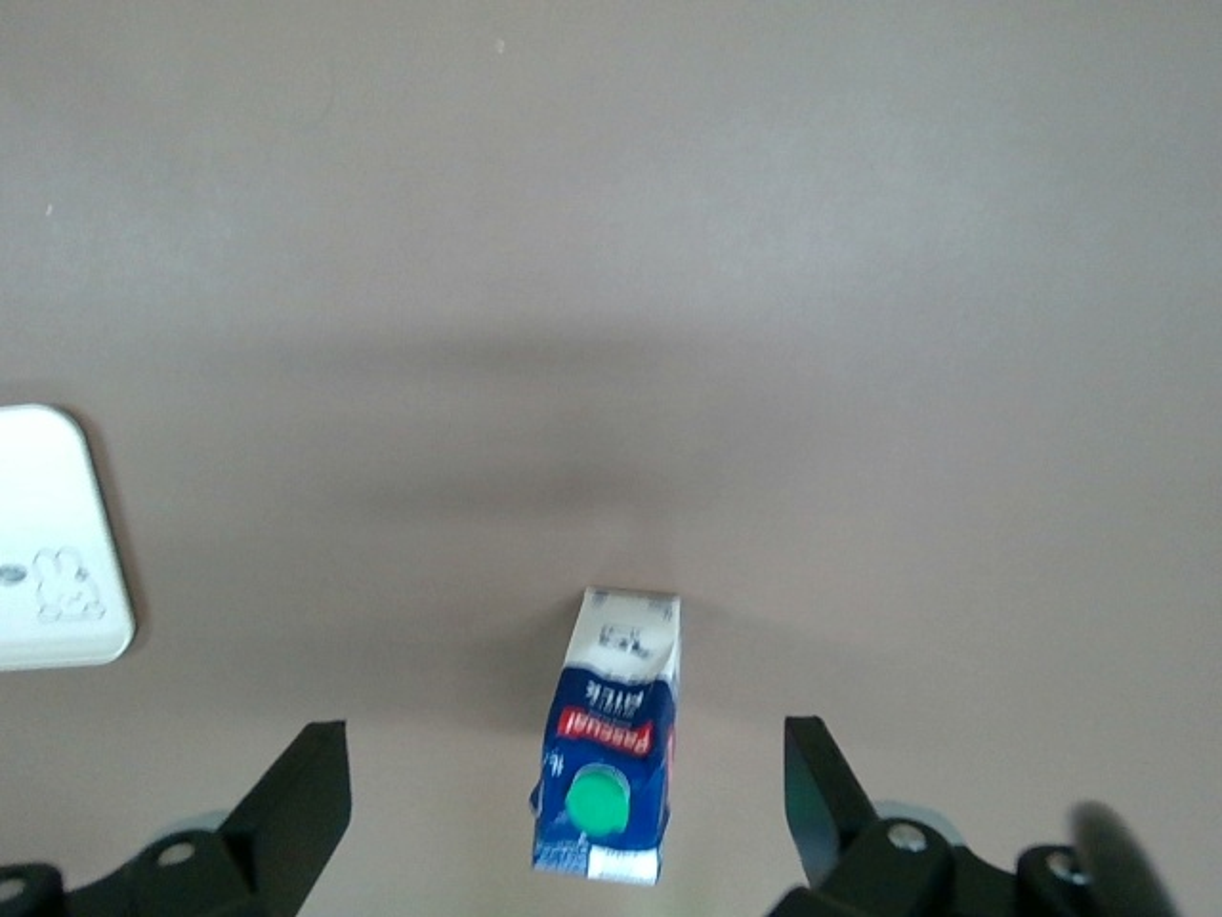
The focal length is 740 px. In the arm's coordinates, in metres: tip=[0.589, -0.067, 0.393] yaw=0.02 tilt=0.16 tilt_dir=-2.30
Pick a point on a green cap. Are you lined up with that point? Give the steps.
Green cap: pixel (596, 801)
Going straight down, the gripper lands at: (652, 420)
Gap right in the image ≈ -0.022 m
Gap up in the image ≈ -0.177 m
Image right, in the arm's axes = (cos(yaw), sin(yaw)) = (cos(0.02), sin(0.02)) = (1.000, 0.020)
Image up, in the arm's axes = (-sin(yaw), cos(yaw)) = (-0.020, 1.000)
Move = gap right * image right + gap up * image up = -0.022 * (1.000, 0.020) + (-0.177) * (-0.020, 1.000) = (-0.018, -0.177) m
Goal = tip + move = (0.589, -0.067) + (-0.018, -0.177) = (0.571, -0.244) m
Length of the move = sqrt((-0.018)^2 + (-0.177)^2) = 0.178 m
Lined up (within 0.02 m)? 0.178 >= 0.02, so no
